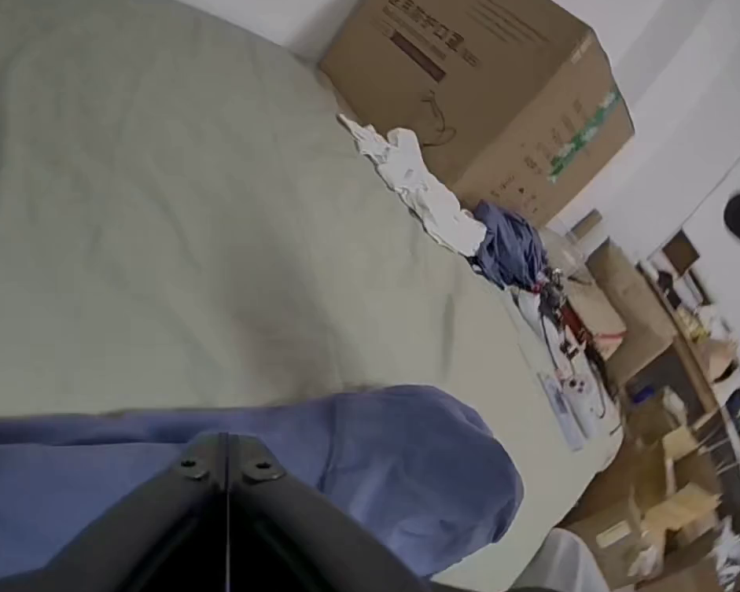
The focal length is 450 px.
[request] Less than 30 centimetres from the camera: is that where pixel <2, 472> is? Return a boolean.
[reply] true
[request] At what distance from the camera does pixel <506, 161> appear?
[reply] I'd estimate 89.6 centimetres.
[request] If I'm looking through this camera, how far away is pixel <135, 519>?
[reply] Roughly 6.7 centimetres from the viewpoint.
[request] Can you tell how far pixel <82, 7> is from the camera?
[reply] Looks like 48.7 centimetres.
